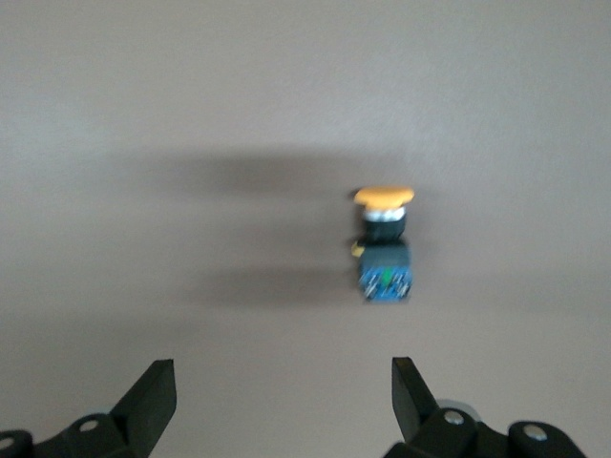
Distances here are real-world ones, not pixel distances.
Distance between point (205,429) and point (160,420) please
About 8.9 in apart.
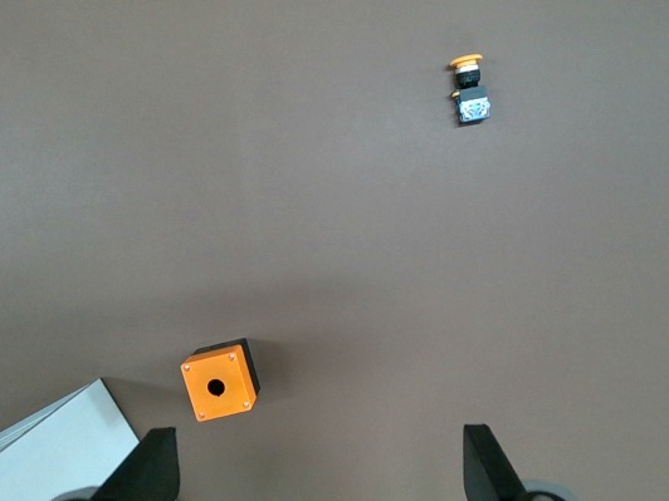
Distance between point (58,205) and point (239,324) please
About 11.3 in apart.
